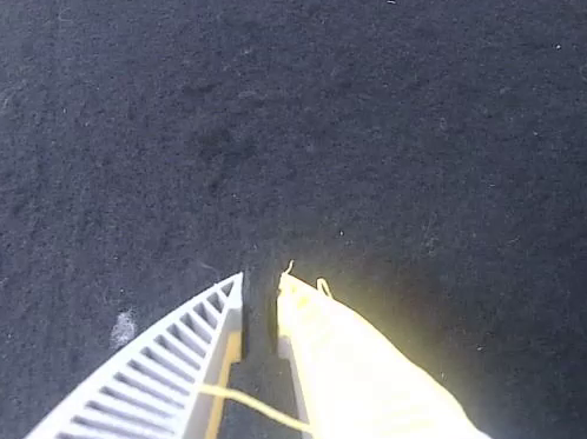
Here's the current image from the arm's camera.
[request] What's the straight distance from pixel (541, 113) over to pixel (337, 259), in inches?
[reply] 3.8 in
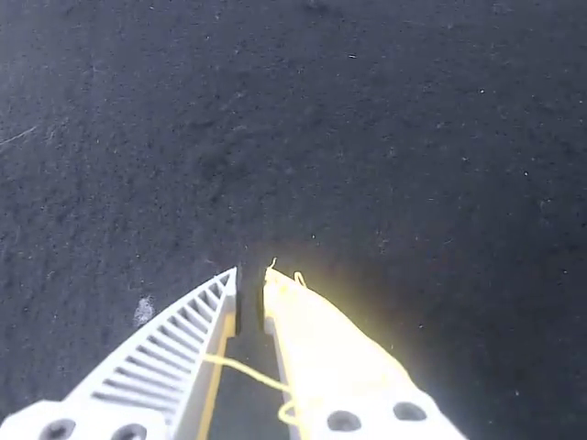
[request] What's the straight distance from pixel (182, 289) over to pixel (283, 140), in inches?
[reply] 3.7 in
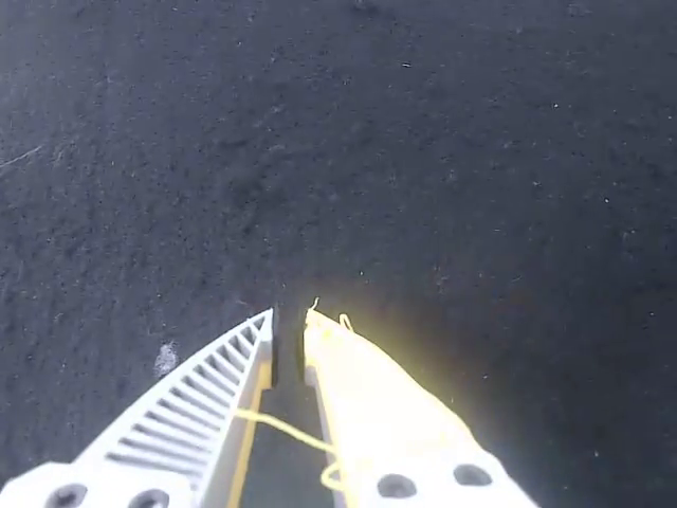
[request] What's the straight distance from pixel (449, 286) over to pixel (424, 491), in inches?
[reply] 4.8 in
